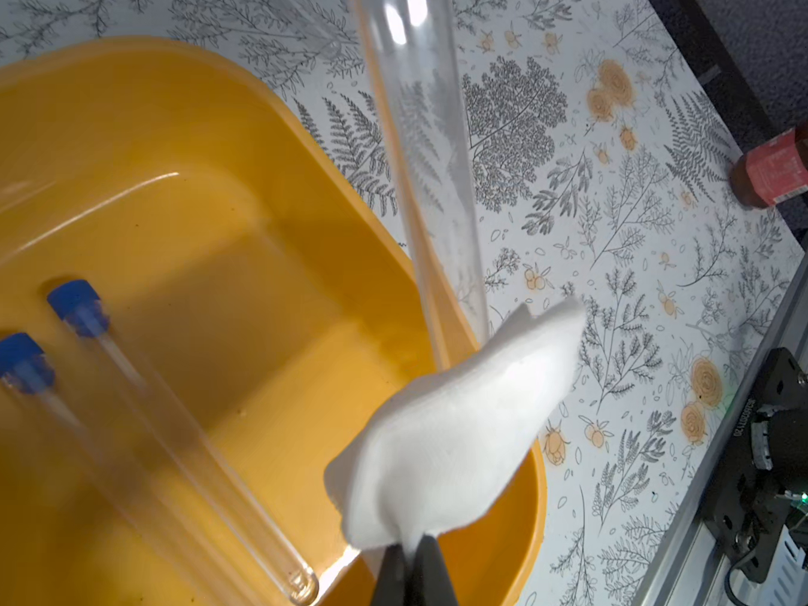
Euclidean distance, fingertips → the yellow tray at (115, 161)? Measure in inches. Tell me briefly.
That's about 7.5 inches.
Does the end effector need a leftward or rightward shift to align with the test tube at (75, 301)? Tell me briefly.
Left, judging by the image.
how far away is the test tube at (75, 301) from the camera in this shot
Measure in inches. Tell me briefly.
The depth is 6.3 inches.
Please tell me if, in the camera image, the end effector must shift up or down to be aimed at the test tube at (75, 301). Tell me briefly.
Direction: up.
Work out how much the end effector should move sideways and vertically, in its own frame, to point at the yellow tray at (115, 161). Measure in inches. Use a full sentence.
The gripper should go 5.0 inches to the left and 2.7 inches up.
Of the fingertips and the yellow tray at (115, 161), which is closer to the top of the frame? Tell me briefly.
The yellow tray at (115, 161) is nearer the top of the frame than the fingertips.
